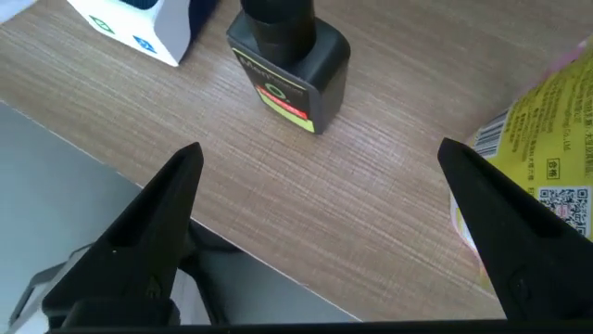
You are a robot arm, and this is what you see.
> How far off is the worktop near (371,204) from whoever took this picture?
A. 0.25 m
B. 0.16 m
A. 0.25 m
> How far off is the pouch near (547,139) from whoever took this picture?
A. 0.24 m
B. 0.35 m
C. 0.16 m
C. 0.16 m
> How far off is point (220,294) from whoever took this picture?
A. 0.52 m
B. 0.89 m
B. 0.89 m
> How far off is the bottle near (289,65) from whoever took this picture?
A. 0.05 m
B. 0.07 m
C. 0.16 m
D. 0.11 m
C. 0.16 m
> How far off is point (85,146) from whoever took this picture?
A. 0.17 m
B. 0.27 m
B. 0.27 m
